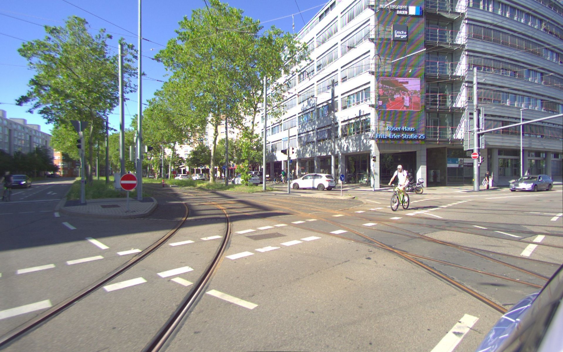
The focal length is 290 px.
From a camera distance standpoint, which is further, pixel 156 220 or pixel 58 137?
pixel 58 137

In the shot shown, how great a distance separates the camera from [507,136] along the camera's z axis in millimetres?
32647

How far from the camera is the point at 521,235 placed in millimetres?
7051

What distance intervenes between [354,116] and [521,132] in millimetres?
19940

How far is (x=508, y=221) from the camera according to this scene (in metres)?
9.13

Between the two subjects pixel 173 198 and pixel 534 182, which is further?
pixel 534 182

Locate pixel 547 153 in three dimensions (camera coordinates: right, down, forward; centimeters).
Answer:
(3576, -244, 3861)

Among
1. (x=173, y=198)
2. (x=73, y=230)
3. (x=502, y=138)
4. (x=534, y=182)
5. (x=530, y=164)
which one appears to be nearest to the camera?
(x=73, y=230)

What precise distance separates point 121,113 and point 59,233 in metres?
12.6

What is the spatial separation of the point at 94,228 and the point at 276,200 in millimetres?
9143

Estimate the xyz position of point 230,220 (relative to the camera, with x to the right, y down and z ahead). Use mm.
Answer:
(-1533, 1475, 9361)

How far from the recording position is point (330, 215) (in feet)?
34.0

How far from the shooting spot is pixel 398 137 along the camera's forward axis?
31161mm

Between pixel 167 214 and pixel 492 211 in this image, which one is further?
pixel 492 211

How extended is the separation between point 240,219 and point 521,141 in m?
38.5

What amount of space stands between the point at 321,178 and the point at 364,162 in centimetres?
1176

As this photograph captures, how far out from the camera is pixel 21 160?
65.6 m

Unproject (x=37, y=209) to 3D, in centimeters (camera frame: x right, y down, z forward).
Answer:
(-1009, 151, 1221)

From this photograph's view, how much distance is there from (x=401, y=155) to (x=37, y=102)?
42897 mm

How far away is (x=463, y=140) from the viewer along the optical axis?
31.2m

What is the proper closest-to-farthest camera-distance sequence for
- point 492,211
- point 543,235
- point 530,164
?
point 543,235 → point 492,211 → point 530,164

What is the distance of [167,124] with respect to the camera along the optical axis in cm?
4655

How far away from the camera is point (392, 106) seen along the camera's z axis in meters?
29.8
